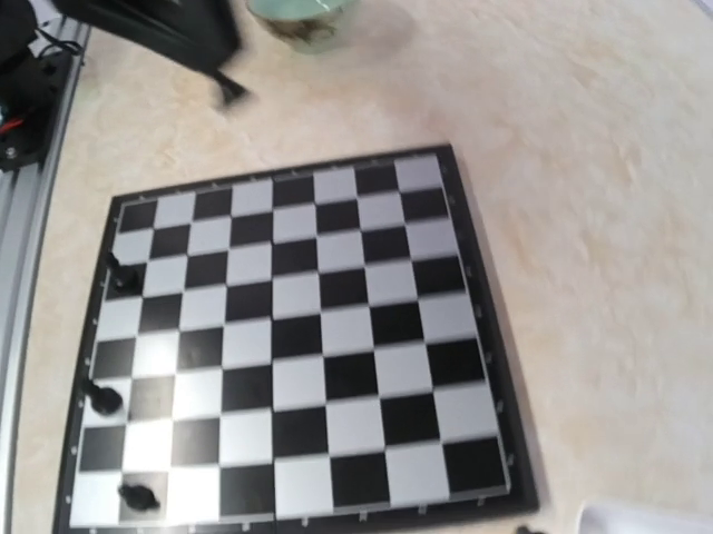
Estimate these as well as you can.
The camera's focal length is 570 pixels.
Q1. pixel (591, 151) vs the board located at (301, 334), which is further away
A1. pixel (591, 151)

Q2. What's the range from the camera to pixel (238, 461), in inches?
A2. 12.4 inches

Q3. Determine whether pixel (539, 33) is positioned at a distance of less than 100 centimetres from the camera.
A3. yes

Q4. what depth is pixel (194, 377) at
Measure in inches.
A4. 13.8 inches

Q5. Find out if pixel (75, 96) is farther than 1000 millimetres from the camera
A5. no

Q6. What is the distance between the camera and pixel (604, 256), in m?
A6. 0.380 metres

